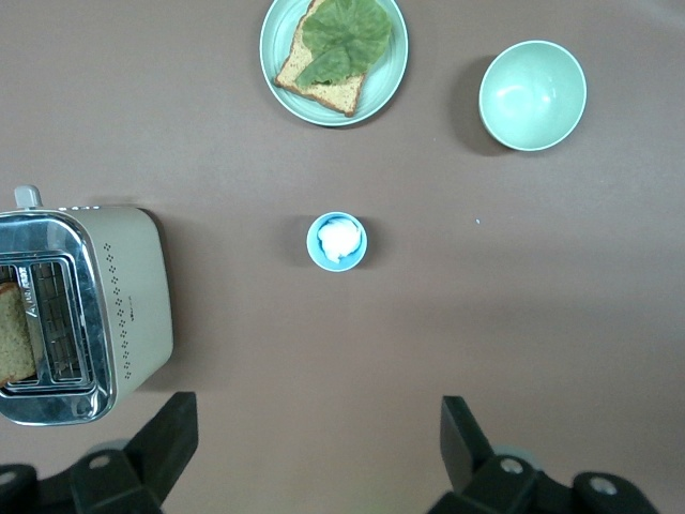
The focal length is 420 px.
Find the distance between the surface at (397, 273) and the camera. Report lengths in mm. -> 624 millimeters
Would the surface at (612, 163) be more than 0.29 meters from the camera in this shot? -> yes
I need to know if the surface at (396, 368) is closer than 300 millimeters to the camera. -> no
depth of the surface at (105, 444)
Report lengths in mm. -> 681 millimeters
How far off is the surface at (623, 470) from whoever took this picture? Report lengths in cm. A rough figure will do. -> 66 centimeters
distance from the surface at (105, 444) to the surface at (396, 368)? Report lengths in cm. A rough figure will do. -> 50 centimeters
